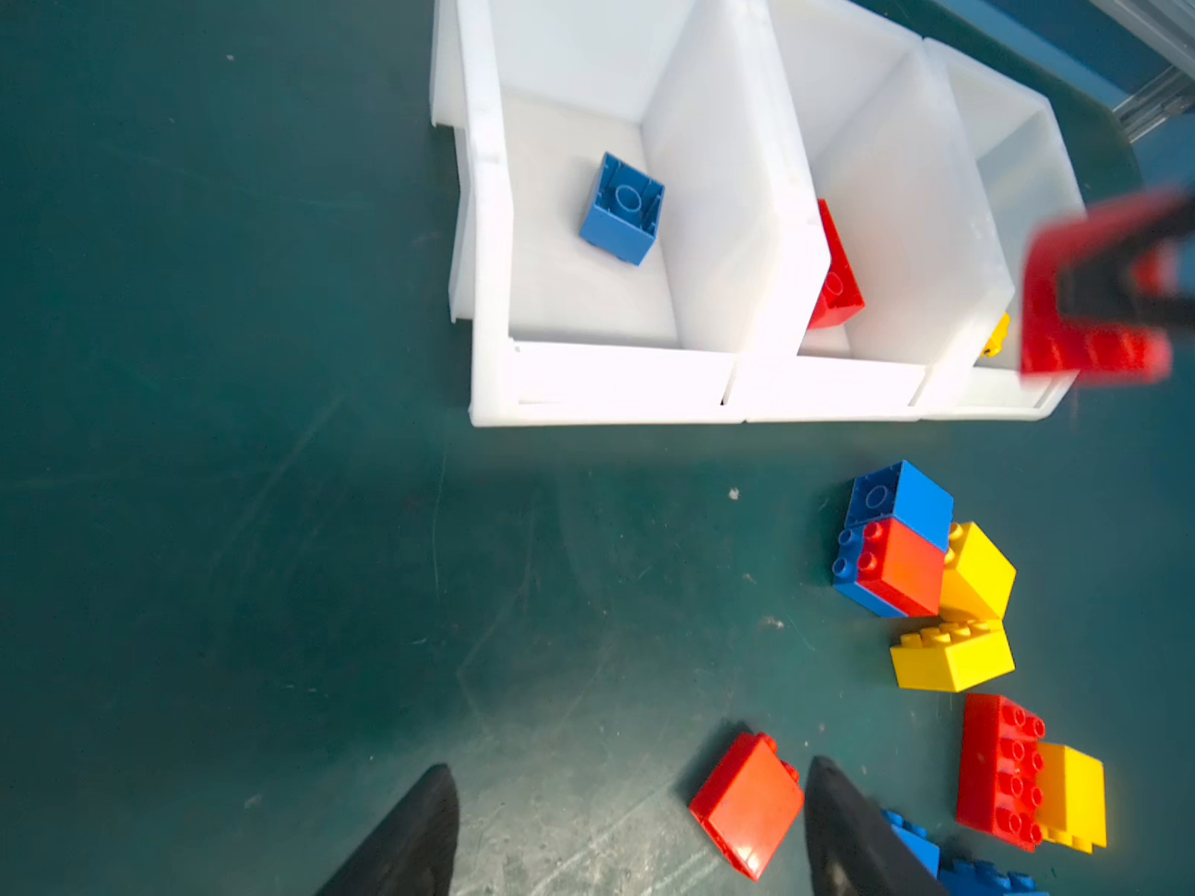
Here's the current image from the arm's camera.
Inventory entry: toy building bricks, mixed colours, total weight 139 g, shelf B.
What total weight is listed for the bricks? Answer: 139 g
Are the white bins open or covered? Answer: The white bins are open at the top.
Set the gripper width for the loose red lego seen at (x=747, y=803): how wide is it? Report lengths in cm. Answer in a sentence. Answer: I'd estimate 3.7 cm.
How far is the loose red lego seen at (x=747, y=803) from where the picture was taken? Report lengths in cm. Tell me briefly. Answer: Somewhere near 20.0 cm.
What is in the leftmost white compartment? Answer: A blue toy brick is in the leftmost white compartment.
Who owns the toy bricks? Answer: Can't tell from the photo.
